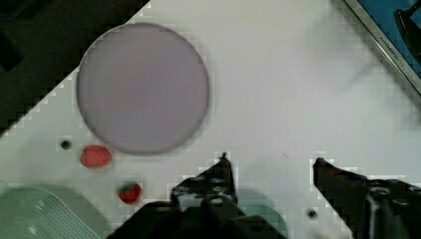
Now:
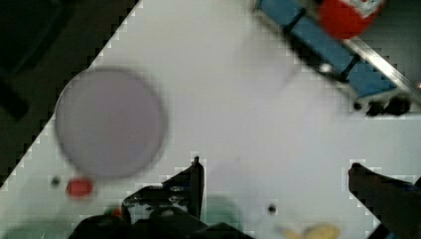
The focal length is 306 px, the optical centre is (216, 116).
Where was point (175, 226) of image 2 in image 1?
on the gripper
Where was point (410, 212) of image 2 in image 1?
on the gripper
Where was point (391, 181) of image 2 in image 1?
on the gripper
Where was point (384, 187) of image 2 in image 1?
on the gripper
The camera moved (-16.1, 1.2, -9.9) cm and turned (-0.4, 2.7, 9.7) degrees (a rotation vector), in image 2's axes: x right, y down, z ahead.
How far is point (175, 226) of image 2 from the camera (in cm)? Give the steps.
In image 1: it moves with the camera, so can't triangulate
Depth ≈ 9.4 cm
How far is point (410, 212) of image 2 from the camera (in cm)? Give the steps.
In image 1: it moves with the camera, so can't triangulate
Depth ≈ 11.9 cm
